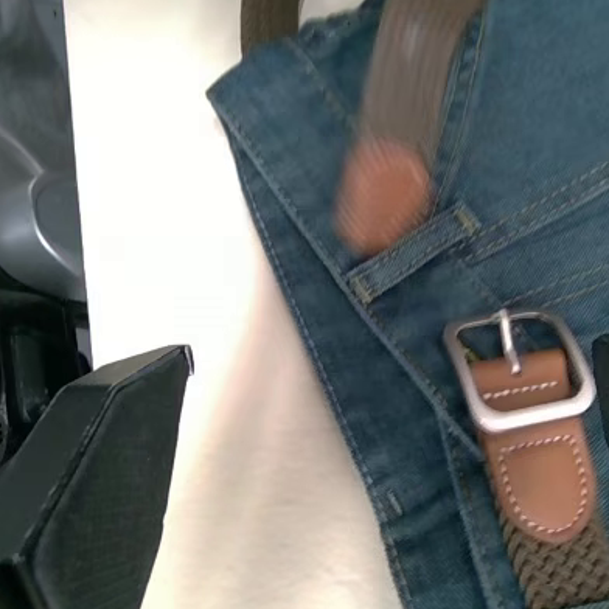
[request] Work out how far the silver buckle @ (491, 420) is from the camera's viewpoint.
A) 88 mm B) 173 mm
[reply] B) 173 mm
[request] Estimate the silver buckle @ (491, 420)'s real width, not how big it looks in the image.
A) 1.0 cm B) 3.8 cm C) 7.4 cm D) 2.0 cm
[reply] B) 3.8 cm
